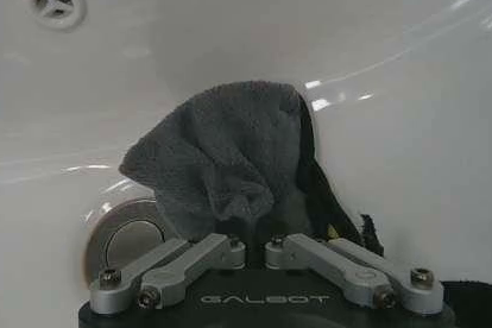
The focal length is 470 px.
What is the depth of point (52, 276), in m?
0.275
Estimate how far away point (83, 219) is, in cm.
28.3
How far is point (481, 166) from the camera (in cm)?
23.0
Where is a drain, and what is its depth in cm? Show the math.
Pixel: (56, 5)
Opposite edges: (25, 2), (83, 2)
Span in pixels = 83 − 25 = 58 px
Actual span ≈ 3.0 cm
Distance = focal length × actual span / span in pixels = 470 × 3.0 / 58 = 24.3 cm
